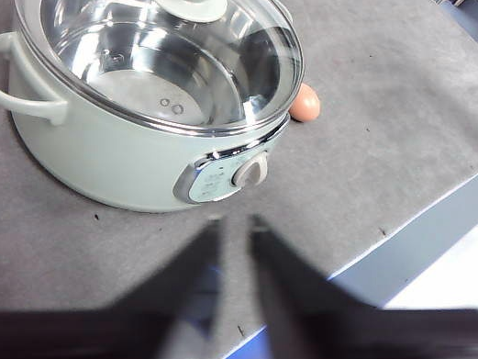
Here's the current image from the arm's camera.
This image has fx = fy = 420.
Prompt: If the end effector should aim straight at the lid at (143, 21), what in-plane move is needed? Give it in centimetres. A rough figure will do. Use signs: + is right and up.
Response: [-10, +4]

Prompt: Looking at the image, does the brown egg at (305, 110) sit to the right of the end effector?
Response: Yes.

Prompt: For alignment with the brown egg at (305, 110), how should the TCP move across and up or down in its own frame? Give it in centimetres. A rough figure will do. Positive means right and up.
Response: [+9, -7]

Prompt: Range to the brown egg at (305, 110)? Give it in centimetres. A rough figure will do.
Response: 54

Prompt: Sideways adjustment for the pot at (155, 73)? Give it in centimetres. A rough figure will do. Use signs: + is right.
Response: -9

